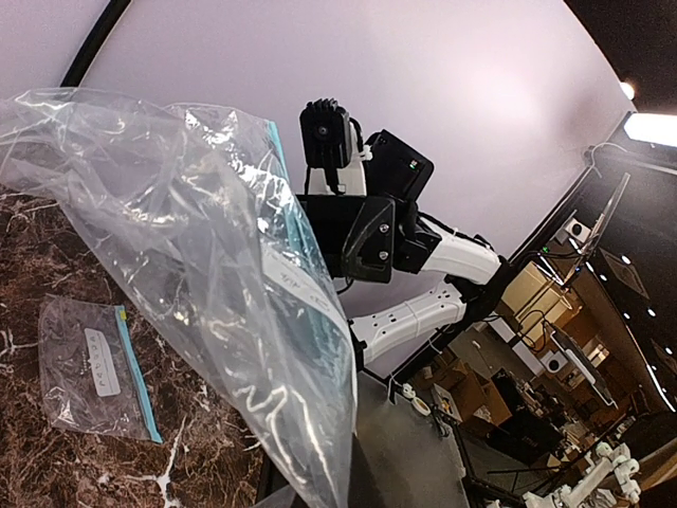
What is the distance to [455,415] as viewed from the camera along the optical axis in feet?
9.711

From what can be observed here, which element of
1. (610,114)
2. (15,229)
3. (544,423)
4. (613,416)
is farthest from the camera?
(613,416)

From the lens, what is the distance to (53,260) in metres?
0.410

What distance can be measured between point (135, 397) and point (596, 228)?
838 millimetres

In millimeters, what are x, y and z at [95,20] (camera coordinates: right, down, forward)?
(-492, -494, 541)

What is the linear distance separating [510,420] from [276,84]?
135.14 inches

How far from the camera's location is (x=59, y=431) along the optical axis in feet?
0.855

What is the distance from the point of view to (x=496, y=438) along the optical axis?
2.943 m

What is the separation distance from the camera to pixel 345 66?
612 millimetres

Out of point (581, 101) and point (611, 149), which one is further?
point (581, 101)

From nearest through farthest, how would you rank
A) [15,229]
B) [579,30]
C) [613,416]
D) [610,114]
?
[15,229] → [579,30] → [610,114] → [613,416]

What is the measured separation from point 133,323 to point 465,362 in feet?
11.971

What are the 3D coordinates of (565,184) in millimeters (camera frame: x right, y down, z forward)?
(512, -153, 663)

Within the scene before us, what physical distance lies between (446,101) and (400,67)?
0.109 meters

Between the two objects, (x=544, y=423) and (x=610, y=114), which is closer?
(x=610, y=114)

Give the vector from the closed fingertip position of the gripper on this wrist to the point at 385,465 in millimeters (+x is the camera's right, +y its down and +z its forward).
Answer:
(99, 324, 483)

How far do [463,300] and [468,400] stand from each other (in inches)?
115.76

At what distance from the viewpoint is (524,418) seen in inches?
112.75

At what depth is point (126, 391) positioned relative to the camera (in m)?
0.361

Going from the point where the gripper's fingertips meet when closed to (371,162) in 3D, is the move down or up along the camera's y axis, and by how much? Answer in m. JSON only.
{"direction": "up", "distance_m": 0.148}

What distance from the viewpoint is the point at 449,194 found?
2.249ft

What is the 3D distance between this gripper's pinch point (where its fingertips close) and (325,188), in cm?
24.5

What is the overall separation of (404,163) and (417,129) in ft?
1.125

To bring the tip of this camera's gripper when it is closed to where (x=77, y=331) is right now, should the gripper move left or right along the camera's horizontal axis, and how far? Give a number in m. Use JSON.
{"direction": "left", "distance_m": 0.311}

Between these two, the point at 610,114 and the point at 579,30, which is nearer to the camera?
the point at 579,30

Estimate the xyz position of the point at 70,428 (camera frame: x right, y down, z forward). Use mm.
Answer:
(-260, 173, 271)

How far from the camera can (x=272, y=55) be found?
60.8 cm
